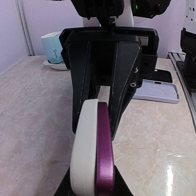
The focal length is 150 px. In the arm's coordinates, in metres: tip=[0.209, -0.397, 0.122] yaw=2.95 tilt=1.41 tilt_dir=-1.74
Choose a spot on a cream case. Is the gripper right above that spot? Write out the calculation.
Cream case: pixel (83, 153)
Going straight down, the gripper lands at: (91, 170)
Gap right in the picture ≈ 0.001 m
Gap up in the picture ≈ -0.009 m, after correcting for the viewing angle (in raw pixels, the point is above the landing spot)
Picture right, in the arm's axes = (cos(yaw), sin(yaw)) = (cos(2.95), sin(2.95)) = (-0.982, 0.190)
Picture up, in the arm's axes = (-sin(yaw), cos(yaw)) = (-0.190, -0.982)
Move = gap right × picture right + gap up × picture up = 0.001 × (-0.982, 0.190) + (-0.009) × (-0.190, -0.982) = (0.001, 0.009) m
Target = tip + move = (0.209, -0.397) + (0.001, 0.009) = (0.210, -0.388) m
Length of the move = √(0.001² + 0.009²) = 0.009 m
Lined up (within 0.02 m)? 0.009 < 0.02, so yes
